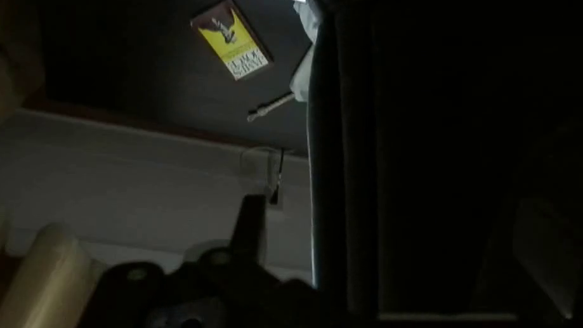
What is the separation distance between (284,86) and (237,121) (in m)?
0.17

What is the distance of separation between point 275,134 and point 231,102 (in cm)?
15.0

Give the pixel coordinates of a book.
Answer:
(231,39)

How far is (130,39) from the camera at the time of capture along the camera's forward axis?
110.0 centimetres

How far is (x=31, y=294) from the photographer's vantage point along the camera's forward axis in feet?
3.29

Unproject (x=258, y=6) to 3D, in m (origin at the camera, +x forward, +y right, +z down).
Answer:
(1.035, -0.073, -0.351)

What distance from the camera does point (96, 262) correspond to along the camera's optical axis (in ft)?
4.03

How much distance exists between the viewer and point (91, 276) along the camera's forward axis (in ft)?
3.92

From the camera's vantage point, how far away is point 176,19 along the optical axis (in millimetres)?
1065

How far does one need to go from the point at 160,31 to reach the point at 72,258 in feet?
1.92

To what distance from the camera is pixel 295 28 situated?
3.493ft

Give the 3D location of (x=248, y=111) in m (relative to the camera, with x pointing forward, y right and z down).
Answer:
(1.212, -0.110, -0.135)

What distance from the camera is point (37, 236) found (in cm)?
113.9

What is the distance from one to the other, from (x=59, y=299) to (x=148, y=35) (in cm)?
63.3

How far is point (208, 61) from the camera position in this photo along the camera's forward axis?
3.714 ft
